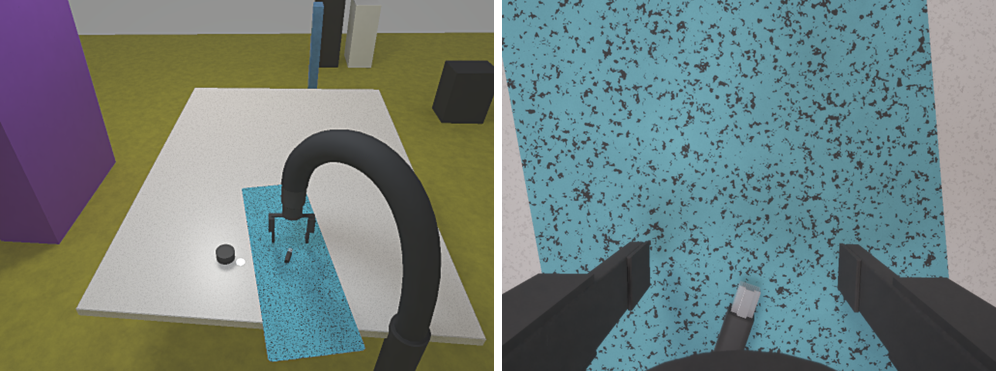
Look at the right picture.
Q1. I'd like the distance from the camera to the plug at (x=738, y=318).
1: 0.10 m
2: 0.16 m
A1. 2

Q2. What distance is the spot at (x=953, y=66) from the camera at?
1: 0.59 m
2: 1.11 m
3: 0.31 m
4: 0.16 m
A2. 4

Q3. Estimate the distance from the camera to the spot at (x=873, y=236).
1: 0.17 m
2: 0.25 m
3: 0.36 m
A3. 1

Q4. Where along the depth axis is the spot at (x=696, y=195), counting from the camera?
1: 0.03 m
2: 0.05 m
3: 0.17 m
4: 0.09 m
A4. 3

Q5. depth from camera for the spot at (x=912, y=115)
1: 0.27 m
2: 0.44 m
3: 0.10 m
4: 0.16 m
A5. 4

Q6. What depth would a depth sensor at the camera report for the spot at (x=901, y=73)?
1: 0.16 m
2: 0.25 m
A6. 1

